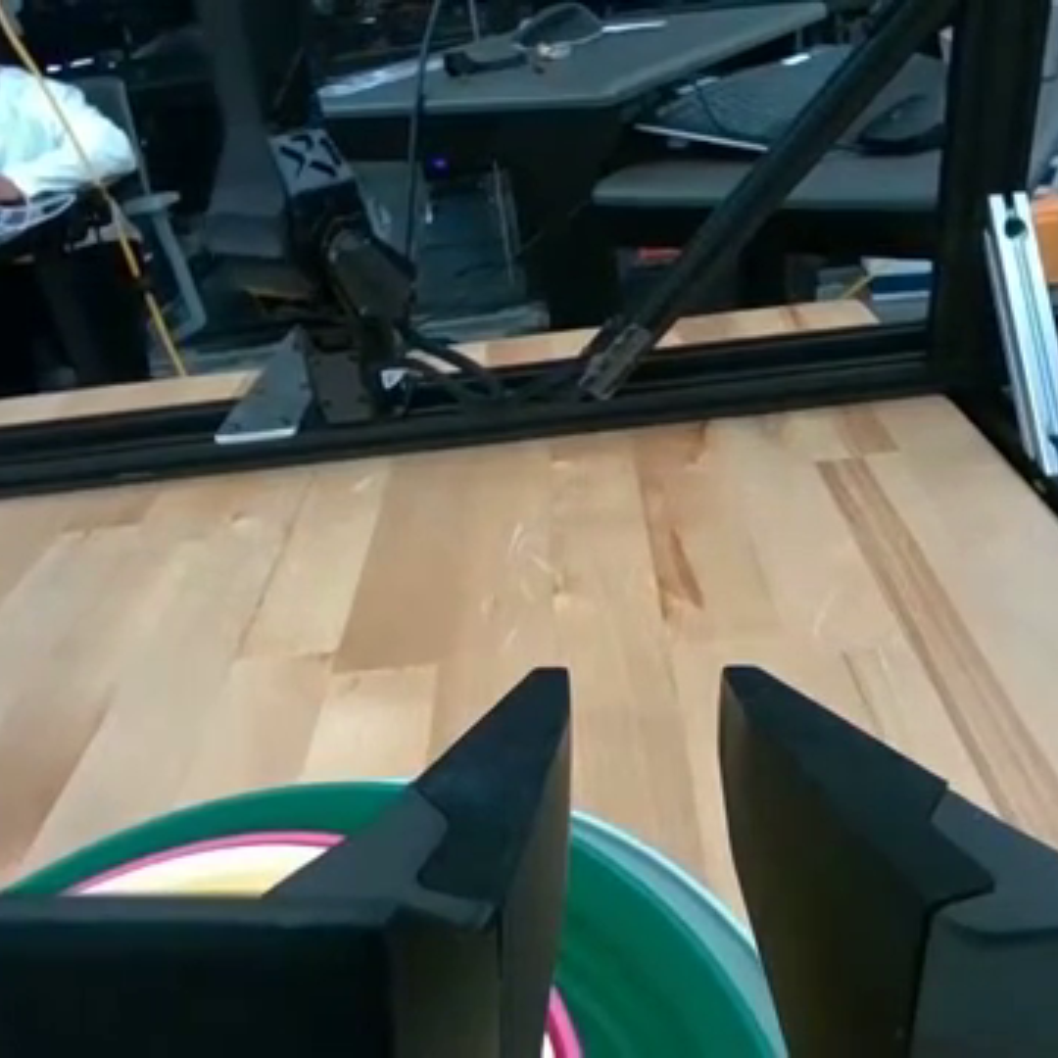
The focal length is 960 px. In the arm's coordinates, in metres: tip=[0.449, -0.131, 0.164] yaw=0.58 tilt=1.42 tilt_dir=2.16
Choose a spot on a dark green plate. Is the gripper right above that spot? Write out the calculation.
Dark green plate: at (656, 1003)
Where the gripper would land: below the image
Gap right in the image ≈ 0.001 m
Gap up in the image ≈ 0.059 m
Image right, in the arm's axes = (cos(yaw), sin(yaw)) = (cos(0.58), sin(0.58)) = (0.836, 0.548)
Image up, in the arm's axes = (-sin(yaw), cos(yaw)) = (-0.548, 0.836)
Move = gap right × image right + gap up × image up = 0.001 × (0.836, 0.548) + 0.059 × (-0.548, 0.836) = (-0.031, 0.050) m
New position = tip + move = (0.449, -0.131) + (-0.031, 0.050) = (0.418, -0.081) m
Distance to move = √((-0.031)² + 0.050²) = 0.059 m
Lined up (within 0.02 m)? 0.059 ≥ 0.02, so no
